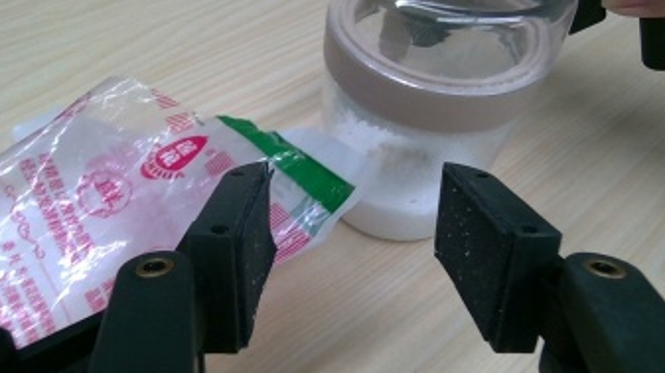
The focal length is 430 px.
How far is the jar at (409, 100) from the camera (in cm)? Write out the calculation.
Actual span ≈ 7.4 cm
Edge pixels: (324, 100), (529, 100)
Span in pixels = 529 - 324 = 205 px
Distance from the camera = focal length * actual span / span in pixels = 430 * 7.4 / 205 = 15.5 cm
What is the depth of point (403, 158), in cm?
16.2
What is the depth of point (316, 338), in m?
0.17
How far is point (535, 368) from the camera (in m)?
0.17
